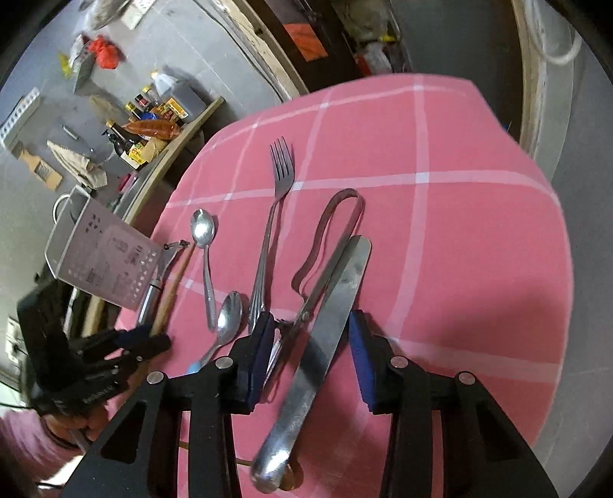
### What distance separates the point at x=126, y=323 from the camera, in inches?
10 inches from the camera.

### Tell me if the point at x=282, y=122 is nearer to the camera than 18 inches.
Yes.

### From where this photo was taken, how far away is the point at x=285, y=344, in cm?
13 centimetres from the camera.

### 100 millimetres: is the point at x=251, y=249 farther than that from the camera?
Yes.

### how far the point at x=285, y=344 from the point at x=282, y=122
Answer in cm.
Close to 23 centimetres.

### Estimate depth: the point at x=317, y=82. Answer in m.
Its depth is about 0.64 metres.

